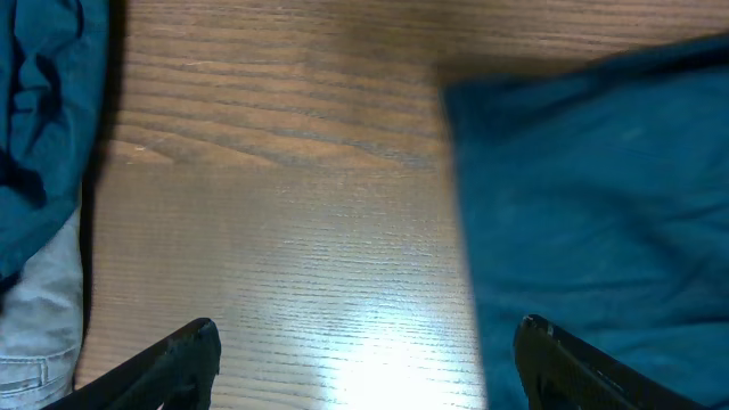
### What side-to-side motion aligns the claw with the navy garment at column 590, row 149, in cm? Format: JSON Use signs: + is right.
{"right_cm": 15.3}

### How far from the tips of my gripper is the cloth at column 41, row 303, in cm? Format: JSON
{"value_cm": 26.1}

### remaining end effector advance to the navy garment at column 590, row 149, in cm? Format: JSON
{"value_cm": 17.2}

